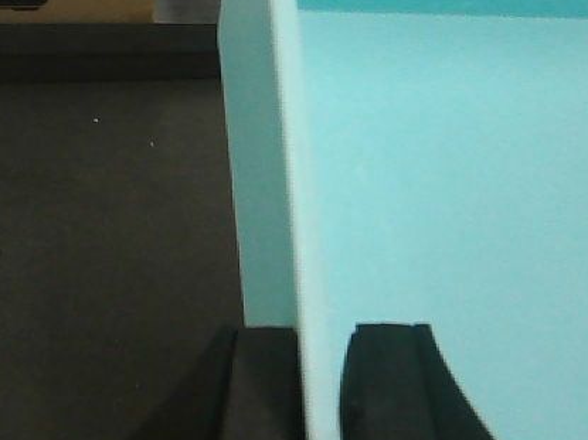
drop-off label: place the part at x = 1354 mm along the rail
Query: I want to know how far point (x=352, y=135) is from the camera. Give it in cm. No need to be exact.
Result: It's 22 centimeters away.
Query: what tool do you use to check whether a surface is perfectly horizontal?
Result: a spirit level
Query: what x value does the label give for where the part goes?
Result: 1354 mm
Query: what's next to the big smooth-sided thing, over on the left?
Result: a dark speckled surface is next to it on the left.
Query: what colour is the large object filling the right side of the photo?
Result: it's a light blue, close to turquoise.
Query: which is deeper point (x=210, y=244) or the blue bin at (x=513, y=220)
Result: Point (x=210, y=244) is further.
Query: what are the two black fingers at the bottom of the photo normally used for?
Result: they're normally used for gripping and holding things.
